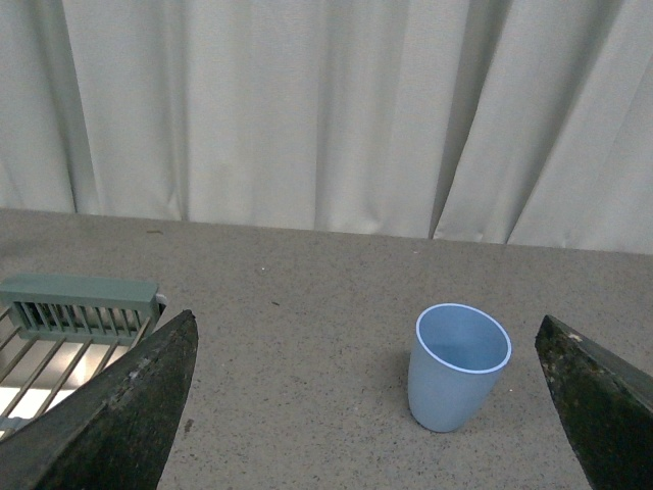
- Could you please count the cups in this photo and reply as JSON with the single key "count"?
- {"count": 1}
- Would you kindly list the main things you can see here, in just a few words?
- Cup, slotted rack, curtain, dark gripper fingers
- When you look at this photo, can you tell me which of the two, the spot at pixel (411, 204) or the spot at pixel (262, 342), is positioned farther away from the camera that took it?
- the spot at pixel (411, 204)
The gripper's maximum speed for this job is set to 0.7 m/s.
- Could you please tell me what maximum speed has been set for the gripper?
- The gripper's maximum speed is set to 0.7 m/s.
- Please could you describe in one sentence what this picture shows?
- A light blue cup and a grey-green slotted rack rest on a brownish-grey surface in front of a pale curtain, with dark gripper fingers at the edges.
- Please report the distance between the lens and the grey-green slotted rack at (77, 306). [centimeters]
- roughly 47.6 centimeters
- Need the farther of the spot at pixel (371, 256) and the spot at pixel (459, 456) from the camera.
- the spot at pixel (371, 256)
